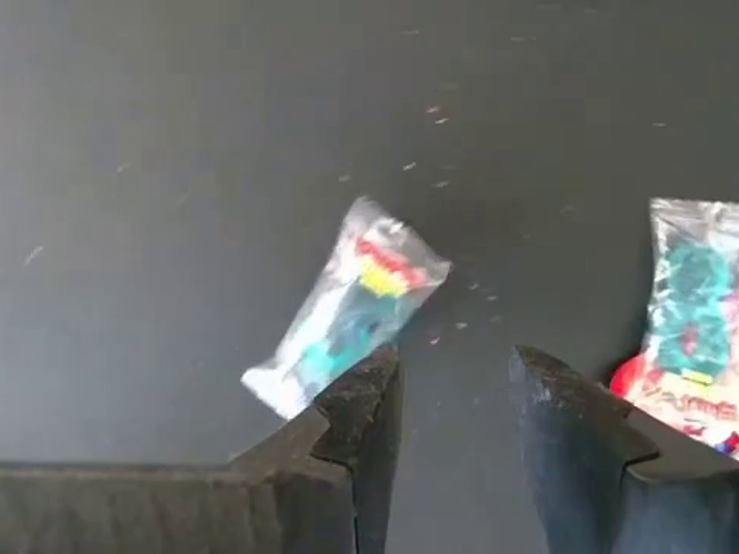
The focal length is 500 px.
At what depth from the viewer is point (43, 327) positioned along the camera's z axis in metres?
0.188

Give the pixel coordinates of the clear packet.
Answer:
[347,302]

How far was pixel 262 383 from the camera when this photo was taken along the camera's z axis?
0.180 metres

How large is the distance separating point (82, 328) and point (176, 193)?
0.199 ft

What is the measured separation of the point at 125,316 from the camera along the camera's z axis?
0.604 ft

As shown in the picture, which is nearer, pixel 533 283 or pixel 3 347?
pixel 533 283

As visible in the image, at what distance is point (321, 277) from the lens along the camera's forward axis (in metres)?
0.174

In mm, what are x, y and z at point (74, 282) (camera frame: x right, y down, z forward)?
(-103, 2, 184)

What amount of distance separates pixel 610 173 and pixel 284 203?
11.0 centimetres

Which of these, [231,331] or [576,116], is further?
[231,331]

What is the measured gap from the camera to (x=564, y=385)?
7.9 centimetres

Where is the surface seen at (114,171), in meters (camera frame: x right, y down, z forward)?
(-0.086, -0.036, 0.177)

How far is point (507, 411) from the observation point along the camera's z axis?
174 mm

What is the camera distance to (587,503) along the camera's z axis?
6.7 centimetres

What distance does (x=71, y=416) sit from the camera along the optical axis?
19.2 centimetres

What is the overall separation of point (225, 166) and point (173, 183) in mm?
19

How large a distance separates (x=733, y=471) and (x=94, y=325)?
194mm
